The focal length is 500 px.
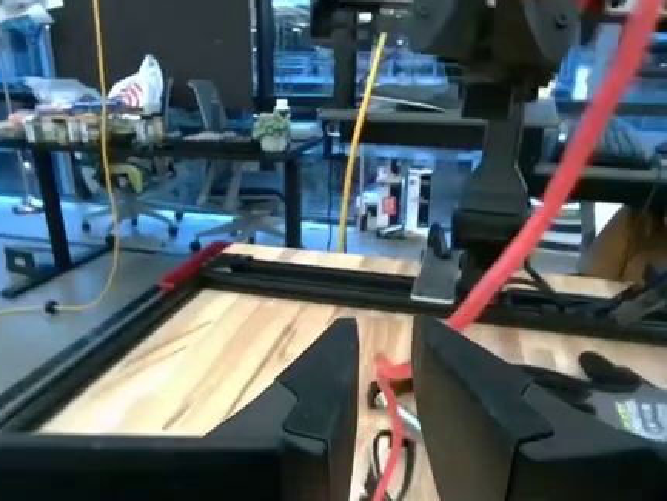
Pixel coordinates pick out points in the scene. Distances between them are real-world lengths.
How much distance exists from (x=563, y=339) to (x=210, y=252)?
51.0cm

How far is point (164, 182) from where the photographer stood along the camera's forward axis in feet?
10.844

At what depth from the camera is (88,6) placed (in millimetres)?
3106

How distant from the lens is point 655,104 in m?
2.932

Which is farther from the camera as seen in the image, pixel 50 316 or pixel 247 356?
pixel 50 316

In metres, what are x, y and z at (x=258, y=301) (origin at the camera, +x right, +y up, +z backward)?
(-0.097, -0.065, -0.641)

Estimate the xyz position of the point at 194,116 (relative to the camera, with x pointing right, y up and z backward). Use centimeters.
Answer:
(-84.5, 81.6, -302.5)

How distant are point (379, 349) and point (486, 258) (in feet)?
0.538

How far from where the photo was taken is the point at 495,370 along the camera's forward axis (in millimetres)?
76

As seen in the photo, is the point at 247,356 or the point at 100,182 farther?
the point at 100,182

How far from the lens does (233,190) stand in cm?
285.5

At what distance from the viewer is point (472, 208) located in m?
0.560

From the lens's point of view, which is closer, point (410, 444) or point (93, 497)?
point (93, 497)

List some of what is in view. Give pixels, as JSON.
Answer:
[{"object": "cord", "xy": [575, 156]}]

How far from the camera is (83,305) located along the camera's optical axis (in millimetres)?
2365

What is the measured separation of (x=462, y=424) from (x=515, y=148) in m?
0.525

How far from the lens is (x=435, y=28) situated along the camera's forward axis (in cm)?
21.6

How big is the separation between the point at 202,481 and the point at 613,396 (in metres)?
0.485
